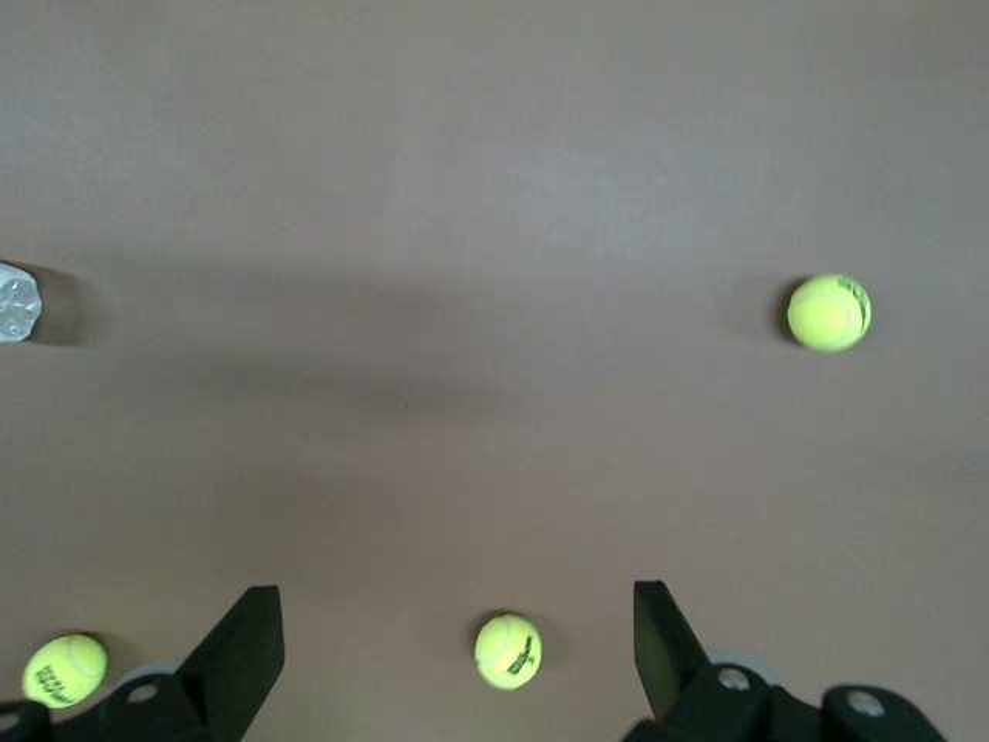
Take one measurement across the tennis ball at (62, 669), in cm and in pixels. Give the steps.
Real size ≈ 6.8 cm
Edge pixels: (41, 648), (88, 695)
Size in the image = √((88 - 41)² + (695 - 648)²) = 66 px
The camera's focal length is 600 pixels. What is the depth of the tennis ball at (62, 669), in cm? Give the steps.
Distance = focal length × real size / size in the image = 600 × 6.8 / 66 = 61.8 cm
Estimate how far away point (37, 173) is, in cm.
53.4
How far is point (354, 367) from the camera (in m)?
0.579
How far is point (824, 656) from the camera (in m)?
0.657
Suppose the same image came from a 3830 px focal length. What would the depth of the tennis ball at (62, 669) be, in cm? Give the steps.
Distance = focal length × real size / size in the image = 3830 × 6.8 / 66 = 394.6 cm
